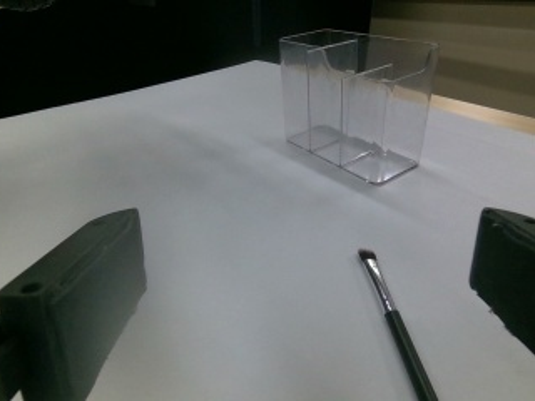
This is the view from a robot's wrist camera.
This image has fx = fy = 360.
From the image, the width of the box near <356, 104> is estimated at 13.1 centimeters.
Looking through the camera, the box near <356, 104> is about 27.4 centimeters away.
